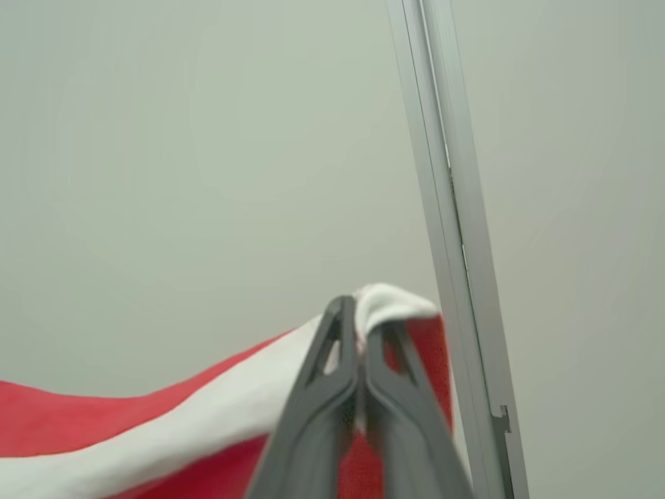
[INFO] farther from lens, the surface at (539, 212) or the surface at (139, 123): surface at (139, 123)
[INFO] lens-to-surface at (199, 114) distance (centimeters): 75
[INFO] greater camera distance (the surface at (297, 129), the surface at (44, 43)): surface at (44, 43)
